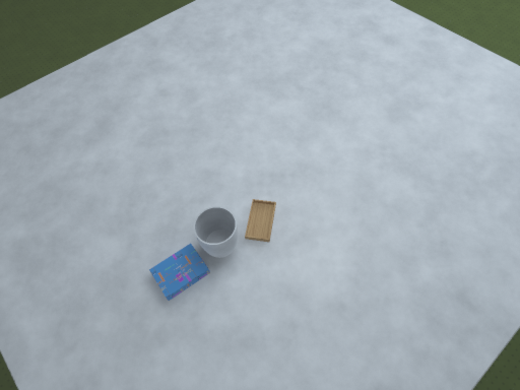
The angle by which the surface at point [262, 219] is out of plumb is 90°.
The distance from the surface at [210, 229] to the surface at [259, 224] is 4 inches.
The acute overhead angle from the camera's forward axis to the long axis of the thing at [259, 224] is 13°.
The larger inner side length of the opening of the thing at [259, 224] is 3 inches.
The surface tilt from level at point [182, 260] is 0°.
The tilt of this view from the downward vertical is 32°.
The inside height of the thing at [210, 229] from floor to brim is 3 inches.
